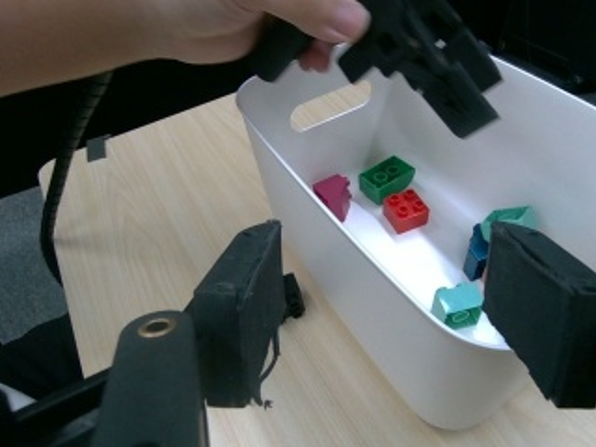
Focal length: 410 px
- 2 cm of clearance, enough for the red block at pixel (406, 211)? Reply YES or NO.
- NO
- How long is the green block at pixel (386, 177)? Answer in centimeters.
- 5.4 cm
- the green block at pixel (386, 177) how wide
Answer in centimeters.
- 3.5 cm
